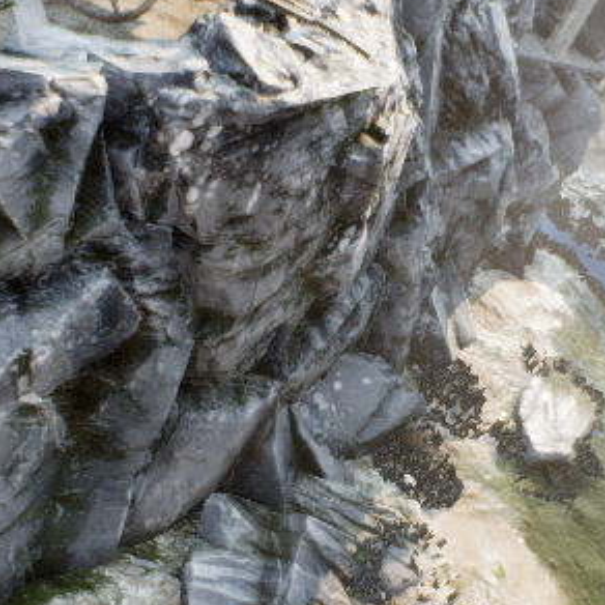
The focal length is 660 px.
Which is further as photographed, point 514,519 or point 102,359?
point 514,519

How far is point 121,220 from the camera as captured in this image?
704cm

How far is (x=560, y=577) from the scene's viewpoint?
1348 centimetres

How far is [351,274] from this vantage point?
10.2 meters

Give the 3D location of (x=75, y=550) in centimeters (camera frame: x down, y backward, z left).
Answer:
(352, -934, 315)

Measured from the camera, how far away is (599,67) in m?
22.4

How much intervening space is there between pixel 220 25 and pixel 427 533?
9.69 metres

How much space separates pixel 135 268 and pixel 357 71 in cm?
339

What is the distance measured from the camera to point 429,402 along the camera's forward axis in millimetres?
14866

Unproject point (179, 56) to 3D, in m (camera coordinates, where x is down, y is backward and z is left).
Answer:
(-2.39, -6.98, 1.18)

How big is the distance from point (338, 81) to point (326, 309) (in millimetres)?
4288

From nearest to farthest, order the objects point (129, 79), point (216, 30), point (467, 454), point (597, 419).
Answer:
point (129, 79) → point (216, 30) → point (467, 454) → point (597, 419)

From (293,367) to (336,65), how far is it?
4.62m

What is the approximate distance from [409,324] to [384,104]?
654cm

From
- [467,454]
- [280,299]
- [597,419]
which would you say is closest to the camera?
[280,299]

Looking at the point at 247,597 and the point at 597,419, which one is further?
the point at 597,419

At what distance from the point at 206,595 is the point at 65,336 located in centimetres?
516

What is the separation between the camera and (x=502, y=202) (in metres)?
17.0

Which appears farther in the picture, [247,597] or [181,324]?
[247,597]

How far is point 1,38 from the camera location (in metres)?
6.57

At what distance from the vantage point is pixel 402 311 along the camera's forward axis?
44.5 ft

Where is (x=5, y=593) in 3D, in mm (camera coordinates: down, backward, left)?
(3940, -8932, 3951)

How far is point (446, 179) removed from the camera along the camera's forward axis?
14.7m
